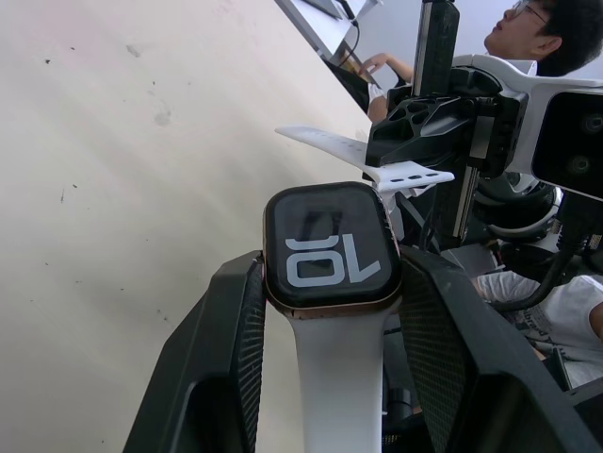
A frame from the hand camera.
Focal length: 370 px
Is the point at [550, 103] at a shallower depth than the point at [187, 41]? Yes.
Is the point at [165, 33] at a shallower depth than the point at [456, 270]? No.
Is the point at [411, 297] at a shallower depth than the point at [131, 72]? Yes.
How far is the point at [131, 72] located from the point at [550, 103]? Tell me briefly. The distance is about 0.208 meters.
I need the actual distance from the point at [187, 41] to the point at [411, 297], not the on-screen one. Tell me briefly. Looks like 0.253 meters.
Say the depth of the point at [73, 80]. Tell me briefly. I'd say 0.174 meters.
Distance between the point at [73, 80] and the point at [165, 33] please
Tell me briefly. Around 0.094 meters, point to point.
